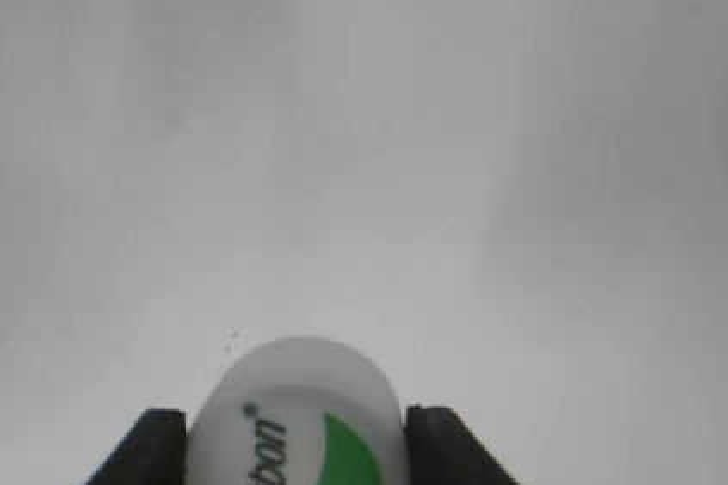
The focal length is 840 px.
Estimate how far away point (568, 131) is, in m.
0.161
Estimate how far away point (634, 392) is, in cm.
17.5
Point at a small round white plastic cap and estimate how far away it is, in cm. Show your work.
Pixel: (296, 480)
Opposite edges: (186, 463), (407, 463)
Span in the image = 407 − 186 = 221 px
Physical span ≈ 2.9 cm
Depth = focal length × physical span ÷ span in the image = 840 × 2.9 ÷ 221 = 11.0 cm
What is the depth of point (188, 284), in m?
0.183
